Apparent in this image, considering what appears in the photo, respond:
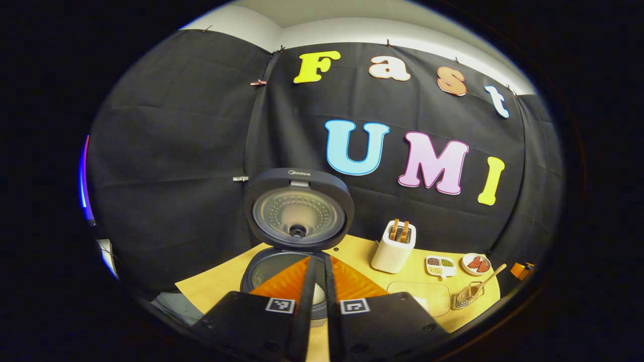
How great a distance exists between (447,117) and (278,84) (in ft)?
3.363

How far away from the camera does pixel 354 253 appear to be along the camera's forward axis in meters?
0.616

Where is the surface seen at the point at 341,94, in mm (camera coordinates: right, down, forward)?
(102, -561, 749)

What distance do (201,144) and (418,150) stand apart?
3.532 feet

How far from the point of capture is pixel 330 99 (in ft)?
2.544

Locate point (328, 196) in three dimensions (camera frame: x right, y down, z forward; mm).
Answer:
(11, 25, 301)

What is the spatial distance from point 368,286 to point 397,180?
719mm

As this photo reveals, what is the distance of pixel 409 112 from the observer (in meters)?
0.639

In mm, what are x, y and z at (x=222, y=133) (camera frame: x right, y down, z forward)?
(-560, -322, 727)

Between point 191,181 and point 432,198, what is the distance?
47.08 inches

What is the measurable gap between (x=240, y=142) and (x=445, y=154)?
113.5cm

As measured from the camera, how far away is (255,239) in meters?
0.968

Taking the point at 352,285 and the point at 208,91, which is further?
the point at 208,91

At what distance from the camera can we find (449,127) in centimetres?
56.7

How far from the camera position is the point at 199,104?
53.8 cm

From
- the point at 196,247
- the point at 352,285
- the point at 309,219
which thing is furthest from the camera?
the point at 196,247

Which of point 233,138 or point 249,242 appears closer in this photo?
point 233,138

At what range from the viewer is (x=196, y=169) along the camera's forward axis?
0.626 m

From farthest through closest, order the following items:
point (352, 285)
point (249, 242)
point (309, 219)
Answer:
point (249, 242)
point (309, 219)
point (352, 285)

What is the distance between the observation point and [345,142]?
2.550 ft

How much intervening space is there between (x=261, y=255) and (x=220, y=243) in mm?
681

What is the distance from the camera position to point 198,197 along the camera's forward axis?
25.70 inches

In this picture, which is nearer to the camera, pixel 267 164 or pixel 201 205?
pixel 201 205
